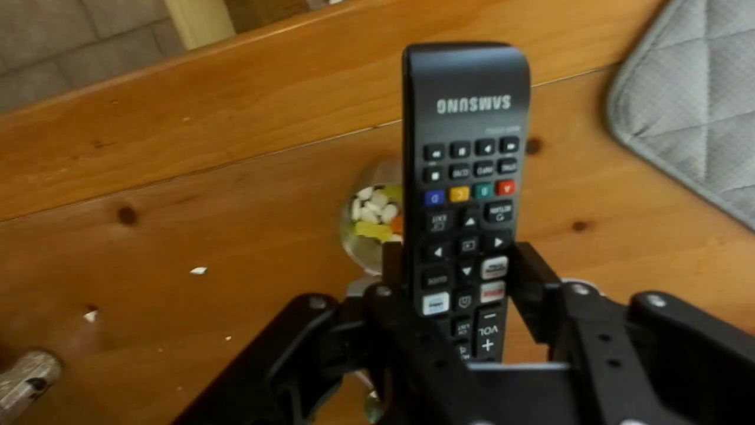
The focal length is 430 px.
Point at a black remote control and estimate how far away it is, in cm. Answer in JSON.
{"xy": [465, 77], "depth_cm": 13.8}
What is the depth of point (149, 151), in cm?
35.0
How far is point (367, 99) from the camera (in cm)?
31.7
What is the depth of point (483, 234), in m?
0.16
